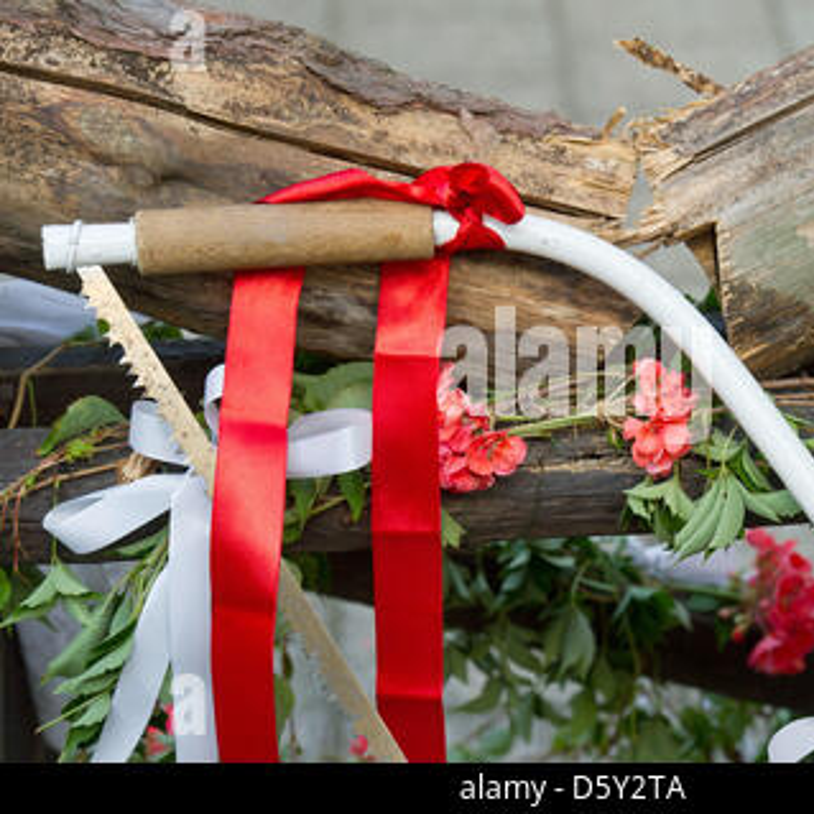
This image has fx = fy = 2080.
What is the true length of the saw handle grip at (281, 236), not its size in pixels, in centimeters? Format: JSON

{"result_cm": 11}

How far from the white ribbon at (187, 565) is the red ribbon at (391, 470), in centimeters? Format: JSON

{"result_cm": 8}

For a two-finger grasp, how wide is the saw handle grip at (281, 236), in centimeters? Format: JSON

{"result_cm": 2}

I want to know how far the bow saw at (534, 238) is from the camera. [centimeters] Format: JSON

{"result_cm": 81}

